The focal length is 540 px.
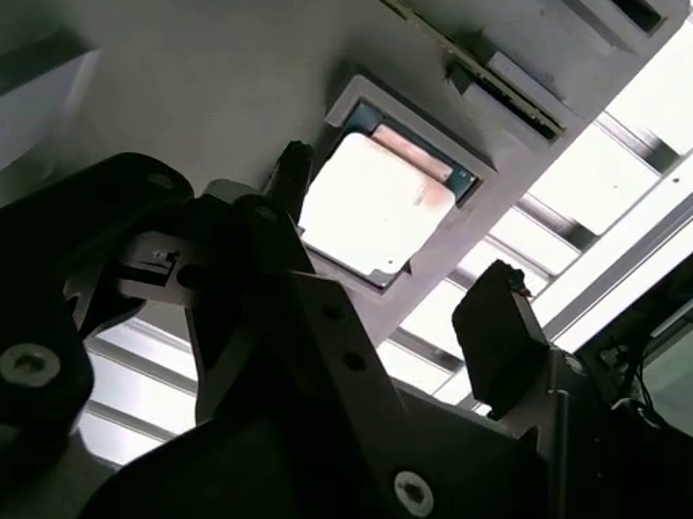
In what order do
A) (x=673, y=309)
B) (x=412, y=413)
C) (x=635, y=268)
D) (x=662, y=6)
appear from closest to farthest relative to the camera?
(x=412, y=413) < (x=662, y=6) < (x=635, y=268) < (x=673, y=309)

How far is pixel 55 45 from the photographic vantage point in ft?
0.526

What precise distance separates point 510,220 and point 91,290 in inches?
6.21

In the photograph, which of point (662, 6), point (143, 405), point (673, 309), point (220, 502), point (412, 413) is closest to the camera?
point (220, 502)

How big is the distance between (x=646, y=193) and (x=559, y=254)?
38 mm

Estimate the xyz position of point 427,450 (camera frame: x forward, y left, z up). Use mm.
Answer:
(71, -11, -25)

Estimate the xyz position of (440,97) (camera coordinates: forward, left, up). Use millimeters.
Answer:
(172, -30, 52)

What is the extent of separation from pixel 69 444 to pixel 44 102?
0.125m

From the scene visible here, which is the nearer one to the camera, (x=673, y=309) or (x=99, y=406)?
(x=99, y=406)

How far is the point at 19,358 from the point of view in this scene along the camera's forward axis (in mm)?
62

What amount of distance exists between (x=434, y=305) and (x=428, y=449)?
0.520 feet

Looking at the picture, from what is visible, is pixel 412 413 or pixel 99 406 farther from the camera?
pixel 99 406

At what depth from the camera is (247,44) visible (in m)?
0.165

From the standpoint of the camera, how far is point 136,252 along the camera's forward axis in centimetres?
9.7

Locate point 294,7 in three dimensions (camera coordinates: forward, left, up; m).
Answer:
(0.159, 0.015, 0.074)

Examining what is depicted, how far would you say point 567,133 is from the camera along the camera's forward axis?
6.97 inches

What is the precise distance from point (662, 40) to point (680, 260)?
10.4 cm

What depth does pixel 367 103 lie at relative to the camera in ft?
0.535

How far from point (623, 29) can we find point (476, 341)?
9.0 cm

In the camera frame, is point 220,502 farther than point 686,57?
No

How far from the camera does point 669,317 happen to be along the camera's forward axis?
0.997 metres

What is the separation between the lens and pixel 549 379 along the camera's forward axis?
0.354ft

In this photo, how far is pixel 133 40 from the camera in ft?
0.542
